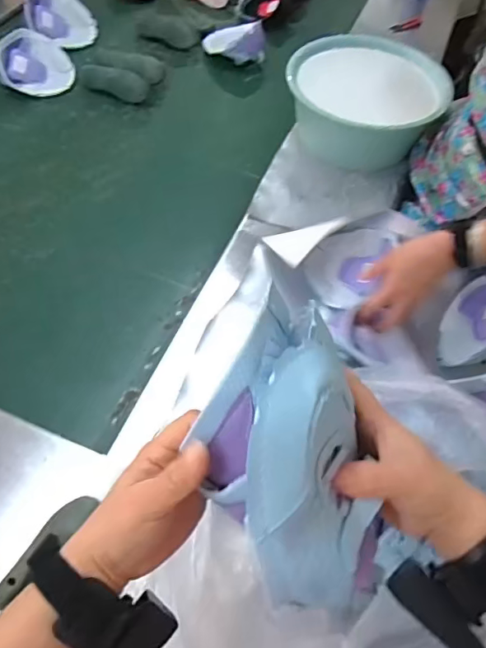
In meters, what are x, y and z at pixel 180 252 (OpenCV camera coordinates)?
(-0.109, -0.125, 0.859)

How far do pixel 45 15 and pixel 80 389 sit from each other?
3.010 ft

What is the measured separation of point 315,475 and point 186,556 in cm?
24.0

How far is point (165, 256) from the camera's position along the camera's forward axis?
855 mm

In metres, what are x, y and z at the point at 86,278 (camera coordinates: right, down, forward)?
(-0.263, -0.077, 0.829)

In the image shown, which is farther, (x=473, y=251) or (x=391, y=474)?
(x=473, y=251)

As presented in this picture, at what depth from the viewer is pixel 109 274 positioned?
83.7cm

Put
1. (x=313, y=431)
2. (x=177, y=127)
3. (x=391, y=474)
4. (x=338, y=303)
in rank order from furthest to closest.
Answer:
(x=177, y=127) → (x=338, y=303) → (x=391, y=474) → (x=313, y=431)

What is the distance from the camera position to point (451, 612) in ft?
1.077

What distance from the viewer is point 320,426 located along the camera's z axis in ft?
0.913

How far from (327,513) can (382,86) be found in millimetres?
928

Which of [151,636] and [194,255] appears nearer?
[151,636]

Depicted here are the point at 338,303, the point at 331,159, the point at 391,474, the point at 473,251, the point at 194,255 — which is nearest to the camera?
the point at 391,474

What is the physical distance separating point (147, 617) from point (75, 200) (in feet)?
2.473

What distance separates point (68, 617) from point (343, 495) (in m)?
0.178

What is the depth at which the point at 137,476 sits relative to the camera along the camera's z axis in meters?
0.311

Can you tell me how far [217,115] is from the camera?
3.553 ft

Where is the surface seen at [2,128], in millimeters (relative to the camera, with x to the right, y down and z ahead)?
(-487, -396, 993)

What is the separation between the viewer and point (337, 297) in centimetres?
77.6

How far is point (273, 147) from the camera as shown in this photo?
3.399 feet

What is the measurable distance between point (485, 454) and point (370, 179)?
25.17 inches

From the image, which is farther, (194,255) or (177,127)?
(177,127)

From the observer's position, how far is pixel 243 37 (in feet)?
3.712
